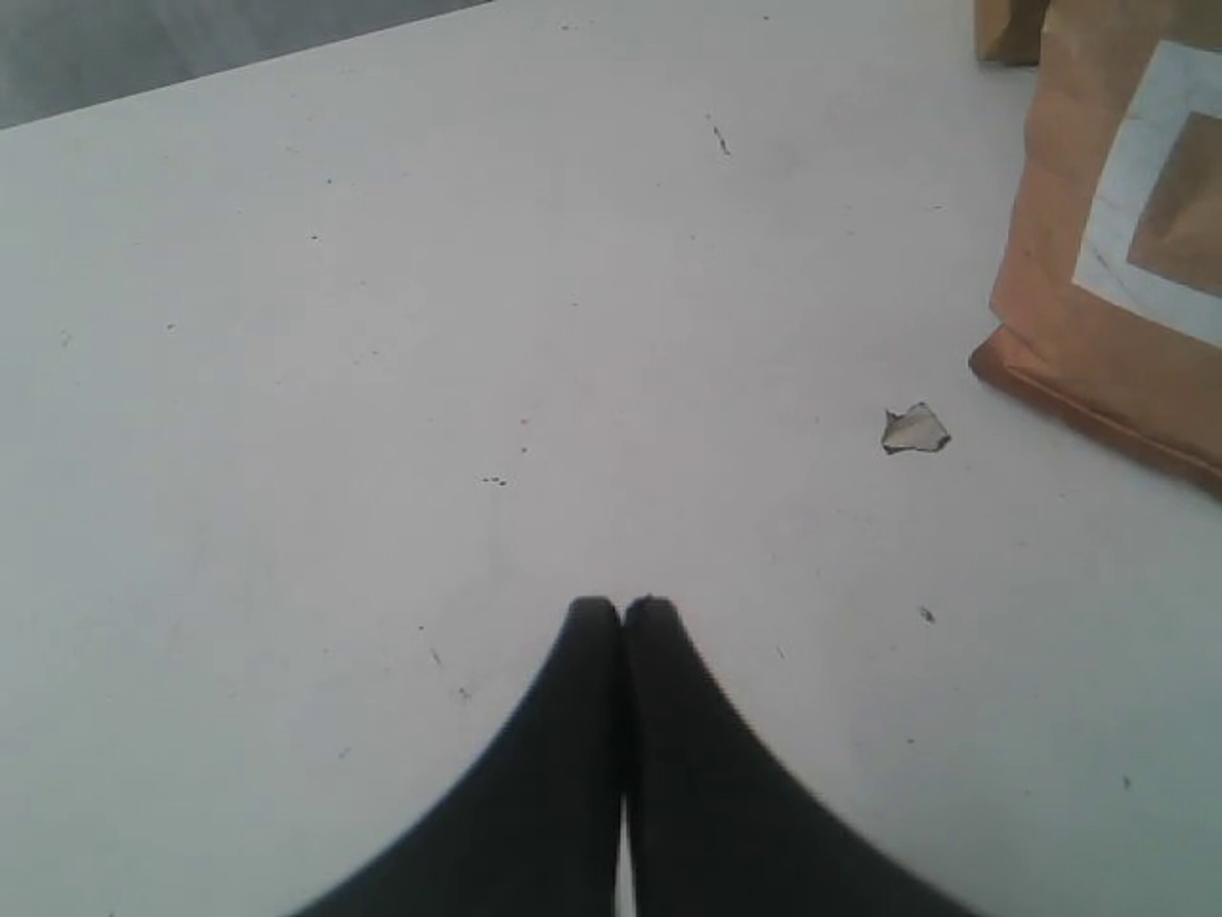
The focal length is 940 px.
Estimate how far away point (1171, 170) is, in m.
0.23
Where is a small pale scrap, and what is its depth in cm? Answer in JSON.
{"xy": [919, 430], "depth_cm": 31.3}
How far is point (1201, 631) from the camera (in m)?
0.25
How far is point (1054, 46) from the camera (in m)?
0.24
